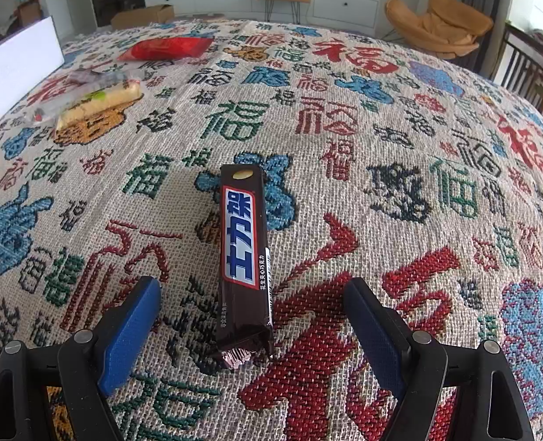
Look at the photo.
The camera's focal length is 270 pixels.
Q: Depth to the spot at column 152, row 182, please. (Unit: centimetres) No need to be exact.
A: About 15 centimetres
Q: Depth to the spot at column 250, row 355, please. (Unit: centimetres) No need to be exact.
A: About 10 centimetres
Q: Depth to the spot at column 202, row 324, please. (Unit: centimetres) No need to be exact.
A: About 11 centimetres
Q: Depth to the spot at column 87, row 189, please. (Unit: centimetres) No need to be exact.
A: About 15 centimetres
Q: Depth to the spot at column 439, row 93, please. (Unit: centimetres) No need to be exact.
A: About 26 centimetres
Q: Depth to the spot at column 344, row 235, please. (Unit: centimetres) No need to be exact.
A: About 14 centimetres
